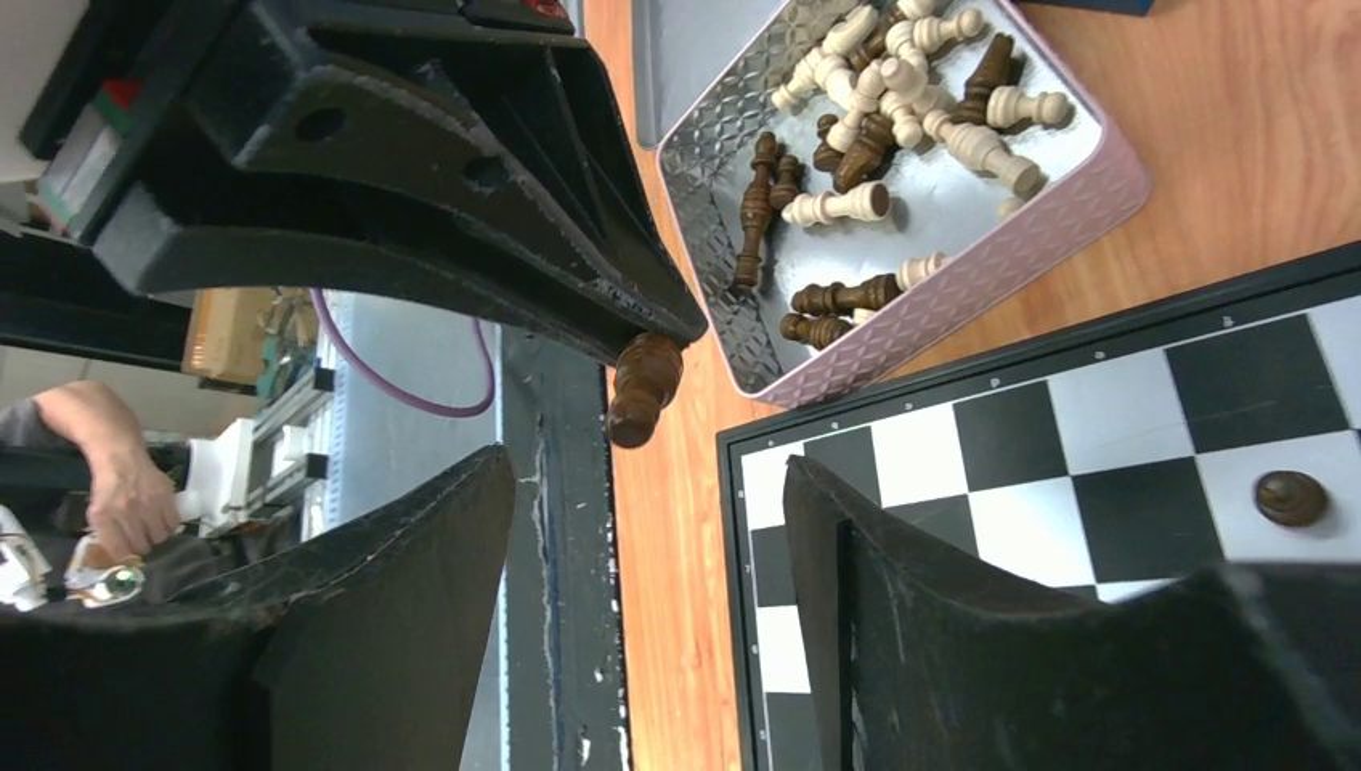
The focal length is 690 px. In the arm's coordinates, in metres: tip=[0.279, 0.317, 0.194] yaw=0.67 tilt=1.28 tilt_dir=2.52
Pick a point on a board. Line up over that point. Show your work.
Board: pixel (1074, 450)
Going straight down, the gripper lands at: (948, 516)
Error right in the image ≈ 0.046 m
Error up in the image ≈ 0.019 m
Image right, in the arm's axes = (cos(yaw), sin(yaw)) = (cos(0.67), sin(0.67)) = (0.784, 0.621)
Image up, in the arm's axes = (-sin(yaw), cos(yaw)) = (-0.621, 0.784)
Move = error right * image right + error up * image up = 0.046 * (0.784, 0.621) + 0.019 * (-0.621, 0.784) = (0.024, 0.043) m
Goal = tip + move = (0.279, 0.317) + (0.024, 0.043) = (0.303, 0.360) m
Length of the move = sqrt(0.024^2 + 0.043^2) = 0.049 m
Lined up before moving (within 0.02 m)? 0.049 >= 0.02, so no
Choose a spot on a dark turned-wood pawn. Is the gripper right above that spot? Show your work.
Dark turned-wood pawn: pixel (649, 368)
Going straight down, the gripper lands at: (948, 516)
Error right in the image ≈ -0.009 m
Error up in the image ≈ 0.026 m
Image right, in the arm's axes = (cos(yaw), sin(yaw)) = (cos(0.67), sin(0.67)) = (0.784, 0.621)
Image up, in the arm's axes = (-sin(yaw), cos(yaw)) = (-0.621, 0.784)
Move = error right * image right + error up * image up = -0.009 * (0.784, 0.621) + 0.026 * (-0.621, 0.784) = (-0.023, 0.015) m
Goal = tip + move = (0.279, 0.317) + (-0.023, 0.015) = (0.256, 0.332) m
Length of the move = sqrt((-0.023)^2 + 0.015^2) = 0.027 m
Lined up (within 0.02 m)? 0.027 >= 0.02, so no
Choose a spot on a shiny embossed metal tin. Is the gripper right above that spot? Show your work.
Shiny embossed metal tin: pixel (942, 220)
Going straight down, the gripper lands at: (948, 516)
Error right in the image ≈ 0.006 m
Error up in the image ≈ 0.129 m
Image right, in the arm's axes = (cos(yaw), sin(yaw)) = (cos(0.67), sin(0.67)) = (0.784, 0.621)
Image up, in the arm's axes = (-sin(yaw), cos(yaw)) = (-0.621, 0.784)
Move = error right * image right + error up * image up = 0.006 * (0.784, 0.621) + 0.129 * (-0.621, 0.784) = (-0.075, 0.105) m
Goal = tip + move = (0.279, 0.317) + (-0.075, 0.105) = (0.204, 0.422) m
Length of the move = sqrt((-0.075)^2 + 0.105^2) = 0.129 m
Lined up (within 0.02 m)? 0.129 >= 0.02, so no
